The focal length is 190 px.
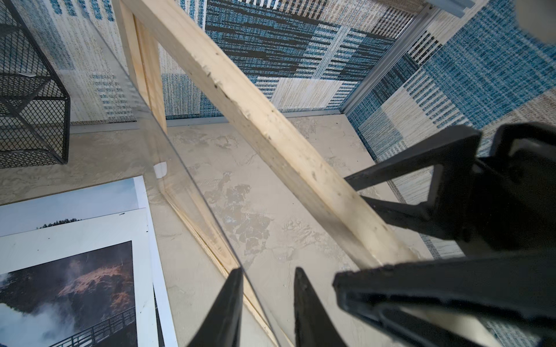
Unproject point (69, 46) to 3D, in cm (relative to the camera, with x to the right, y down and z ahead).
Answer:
(-31.4, -18.0, 30.7)

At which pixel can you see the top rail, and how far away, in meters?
(271,129), 0.098 meters

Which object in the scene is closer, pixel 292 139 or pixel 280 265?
pixel 292 139

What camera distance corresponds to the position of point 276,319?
353 mm

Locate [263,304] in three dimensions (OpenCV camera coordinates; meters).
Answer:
(-0.006, 0.236, 0.357)

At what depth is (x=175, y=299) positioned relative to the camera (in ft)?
1.04

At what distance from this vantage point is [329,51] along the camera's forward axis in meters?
0.52

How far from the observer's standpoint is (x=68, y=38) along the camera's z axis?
30.0cm

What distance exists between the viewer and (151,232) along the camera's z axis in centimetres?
34.6

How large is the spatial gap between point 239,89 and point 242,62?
0.40 meters

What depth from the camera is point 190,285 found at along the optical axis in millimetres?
332

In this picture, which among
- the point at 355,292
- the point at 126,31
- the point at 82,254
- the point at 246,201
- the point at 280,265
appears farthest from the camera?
the point at 246,201

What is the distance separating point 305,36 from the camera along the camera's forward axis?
458 millimetres

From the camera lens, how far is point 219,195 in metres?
0.42

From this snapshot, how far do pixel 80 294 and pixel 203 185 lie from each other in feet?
0.78

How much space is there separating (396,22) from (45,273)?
870 mm

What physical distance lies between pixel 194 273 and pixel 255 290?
11.2 centimetres

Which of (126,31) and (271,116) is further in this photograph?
(126,31)
